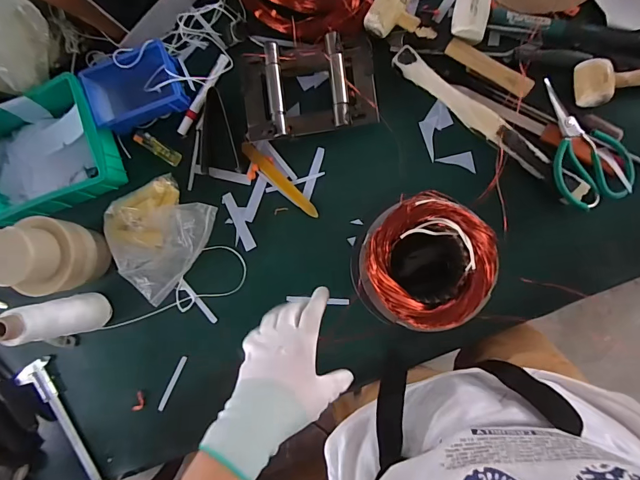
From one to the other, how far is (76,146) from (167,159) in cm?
14.0

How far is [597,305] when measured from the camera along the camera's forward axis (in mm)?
1241

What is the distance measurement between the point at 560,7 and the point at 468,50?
0.153 m

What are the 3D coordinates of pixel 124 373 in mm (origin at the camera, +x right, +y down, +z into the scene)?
(-323, 220, 624)

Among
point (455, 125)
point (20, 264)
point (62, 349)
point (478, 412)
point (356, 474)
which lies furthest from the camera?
point (62, 349)

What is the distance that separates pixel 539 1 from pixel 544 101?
15.7 cm

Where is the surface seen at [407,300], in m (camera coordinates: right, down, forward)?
(0.095, 0.066, 0.408)

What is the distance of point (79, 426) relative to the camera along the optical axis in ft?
2.088

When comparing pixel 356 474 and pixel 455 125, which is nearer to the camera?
pixel 356 474

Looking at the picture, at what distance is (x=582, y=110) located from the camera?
53.1 centimetres

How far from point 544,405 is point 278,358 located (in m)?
0.246

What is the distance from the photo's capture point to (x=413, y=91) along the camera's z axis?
0.572 meters

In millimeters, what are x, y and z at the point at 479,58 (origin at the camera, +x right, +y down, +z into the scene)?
(226, -257, 536)

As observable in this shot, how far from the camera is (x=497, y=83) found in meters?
0.538

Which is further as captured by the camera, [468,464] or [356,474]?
[356,474]

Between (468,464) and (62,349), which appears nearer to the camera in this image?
(468,464)

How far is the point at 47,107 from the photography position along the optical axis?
60.5 centimetres

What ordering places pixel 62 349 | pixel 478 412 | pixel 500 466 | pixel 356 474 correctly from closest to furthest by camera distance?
1. pixel 500 466
2. pixel 478 412
3. pixel 356 474
4. pixel 62 349

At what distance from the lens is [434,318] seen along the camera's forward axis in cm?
40.1

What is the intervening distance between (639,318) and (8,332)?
165.3 cm

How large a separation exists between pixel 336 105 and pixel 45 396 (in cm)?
67.3

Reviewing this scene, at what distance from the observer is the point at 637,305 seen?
125.5 centimetres

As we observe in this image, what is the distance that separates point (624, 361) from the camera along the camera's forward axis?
3.907 ft
